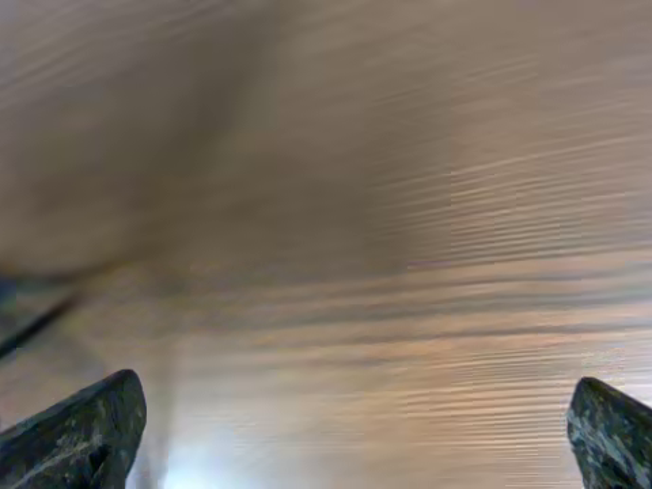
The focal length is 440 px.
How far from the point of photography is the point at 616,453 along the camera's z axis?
0.08m

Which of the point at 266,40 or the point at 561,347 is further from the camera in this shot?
the point at 266,40

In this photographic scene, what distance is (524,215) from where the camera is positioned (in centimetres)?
16.7

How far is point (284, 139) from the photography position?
0.21m

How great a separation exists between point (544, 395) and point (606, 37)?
13.9 cm

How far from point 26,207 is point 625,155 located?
12.29 inches

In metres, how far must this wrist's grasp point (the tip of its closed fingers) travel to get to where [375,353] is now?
0.10

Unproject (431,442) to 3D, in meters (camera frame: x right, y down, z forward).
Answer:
(0.043, 0.081, 0.178)

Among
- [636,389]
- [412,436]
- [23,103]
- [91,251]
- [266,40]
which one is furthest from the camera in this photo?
[23,103]

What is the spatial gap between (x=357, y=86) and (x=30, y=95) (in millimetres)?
208

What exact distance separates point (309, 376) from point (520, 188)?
12.2cm

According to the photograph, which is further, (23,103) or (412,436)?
(23,103)

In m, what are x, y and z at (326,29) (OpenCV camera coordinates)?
(0.001, -0.099, 0.202)

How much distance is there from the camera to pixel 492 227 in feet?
0.56

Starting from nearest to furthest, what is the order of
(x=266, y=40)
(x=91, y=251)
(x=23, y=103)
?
(x=266, y=40), (x=91, y=251), (x=23, y=103)

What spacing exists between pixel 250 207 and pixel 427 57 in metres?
0.10

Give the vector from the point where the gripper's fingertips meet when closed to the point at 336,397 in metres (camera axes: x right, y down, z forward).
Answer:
(-0.002, 0.033, 0.100)

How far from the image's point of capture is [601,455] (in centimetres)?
8.0

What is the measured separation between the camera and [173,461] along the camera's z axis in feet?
0.75

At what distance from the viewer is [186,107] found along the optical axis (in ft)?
0.76

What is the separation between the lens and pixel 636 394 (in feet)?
0.49

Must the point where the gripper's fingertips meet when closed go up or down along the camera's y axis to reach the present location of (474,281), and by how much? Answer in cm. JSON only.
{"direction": "up", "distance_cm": 1.9}

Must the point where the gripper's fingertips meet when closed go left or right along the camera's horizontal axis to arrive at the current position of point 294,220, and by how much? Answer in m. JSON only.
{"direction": "left", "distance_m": 0.022}

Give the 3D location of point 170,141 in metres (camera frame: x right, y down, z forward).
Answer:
(-0.080, -0.053, 0.234)

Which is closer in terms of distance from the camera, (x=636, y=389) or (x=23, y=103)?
(x=636, y=389)

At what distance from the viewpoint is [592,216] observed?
158 millimetres

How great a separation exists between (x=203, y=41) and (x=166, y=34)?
24mm
